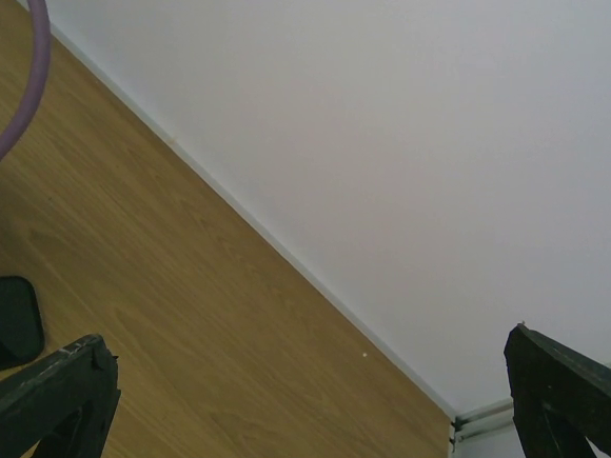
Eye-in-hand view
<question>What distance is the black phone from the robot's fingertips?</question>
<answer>34.0 cm</answer>
